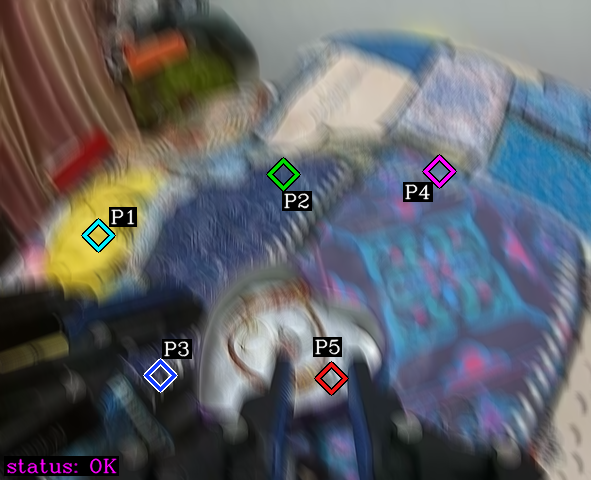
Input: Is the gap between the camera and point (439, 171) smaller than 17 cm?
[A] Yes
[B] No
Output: [B] No
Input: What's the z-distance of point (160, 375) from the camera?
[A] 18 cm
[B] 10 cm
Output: [A] 18 cm
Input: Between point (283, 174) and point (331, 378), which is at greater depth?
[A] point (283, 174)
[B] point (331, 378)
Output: [A] point (283, 174)
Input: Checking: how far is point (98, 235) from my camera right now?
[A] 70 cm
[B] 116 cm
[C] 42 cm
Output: [C] 42 cm
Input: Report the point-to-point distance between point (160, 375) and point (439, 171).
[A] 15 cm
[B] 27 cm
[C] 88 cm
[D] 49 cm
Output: [B] 27 cm
